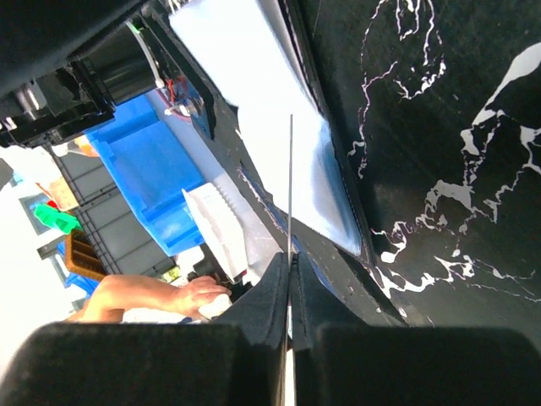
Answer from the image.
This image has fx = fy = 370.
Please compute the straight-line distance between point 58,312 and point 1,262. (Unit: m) 0.583 m
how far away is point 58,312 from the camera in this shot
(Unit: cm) 295.2 cm
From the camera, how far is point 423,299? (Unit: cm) 17.1 cm
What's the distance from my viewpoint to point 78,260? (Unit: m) 2.083 m
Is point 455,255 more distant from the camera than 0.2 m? No
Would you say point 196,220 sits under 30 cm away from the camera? No
